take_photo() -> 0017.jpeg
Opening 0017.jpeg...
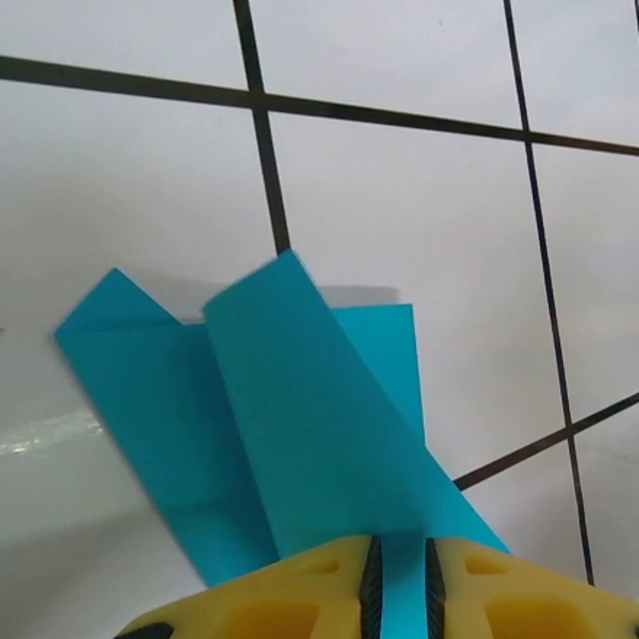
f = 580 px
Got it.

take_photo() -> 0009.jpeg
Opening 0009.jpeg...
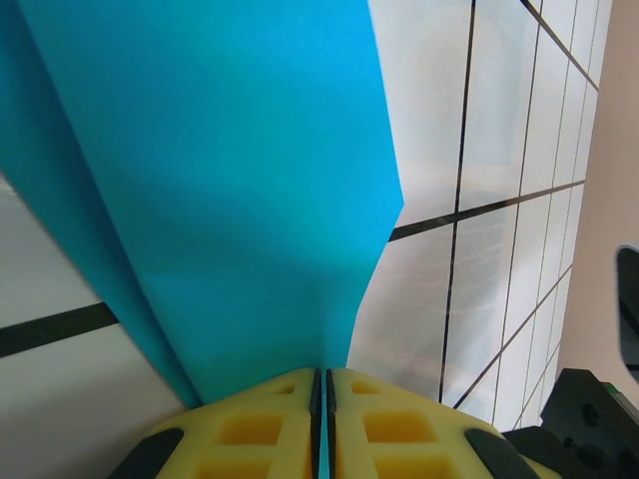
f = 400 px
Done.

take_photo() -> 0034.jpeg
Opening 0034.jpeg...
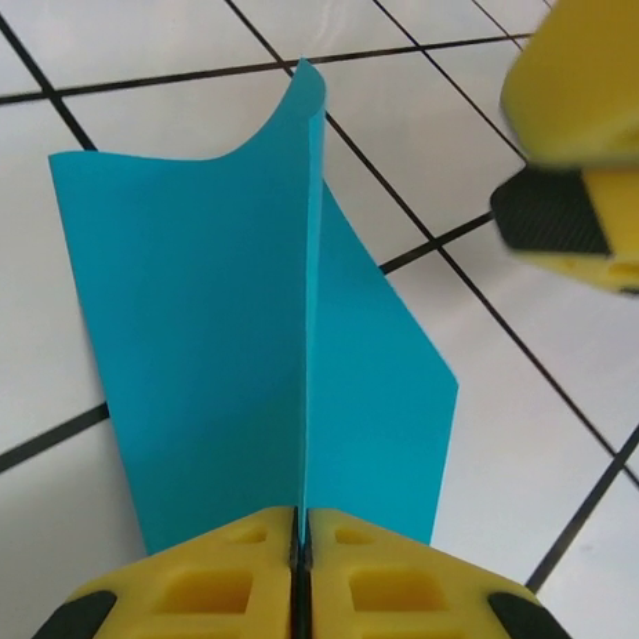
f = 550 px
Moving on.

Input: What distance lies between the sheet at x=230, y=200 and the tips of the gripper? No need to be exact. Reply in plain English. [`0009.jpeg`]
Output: The sheet at x=230, y=200 lies roughly 50mm from the fingertips.
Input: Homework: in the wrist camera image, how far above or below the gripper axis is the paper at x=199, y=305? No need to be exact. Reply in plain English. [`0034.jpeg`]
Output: The up/down offset of the paper at x=199, y=305 from the tool axis, in the tool frame, is 13mm up.
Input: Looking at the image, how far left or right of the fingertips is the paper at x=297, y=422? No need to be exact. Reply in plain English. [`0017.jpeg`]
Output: Measured sideways from the fingers, the position of the paper at x=297, y=422 is 15mm to the left.
